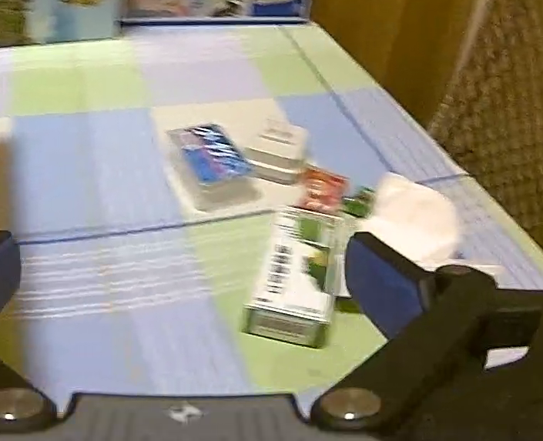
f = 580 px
Operator: Give me the depth of the spot at (452, 190). (Unit: mm)
Robot: 580 millimetres.
Operator: Give me the depth of the spot at (53, 126). (Unit: mm)
Robot: 541 millimetres.
Operator: Give me the depth of the spot at (123, 126). (Unit: mm)
Robot: 562 millimetres.
Operator: Give me the depth of the spot at (263, 113). (Unit: mm)
Robot: 627 millimetres.
Operator: Give me the depth of the spot at (334, 205). (Unit: mm)
Robot: 513 millimetres.
Operator: Give me the depth of the spot at (479, 146). (Unit: mm)
Robot: 1069 millimetres.
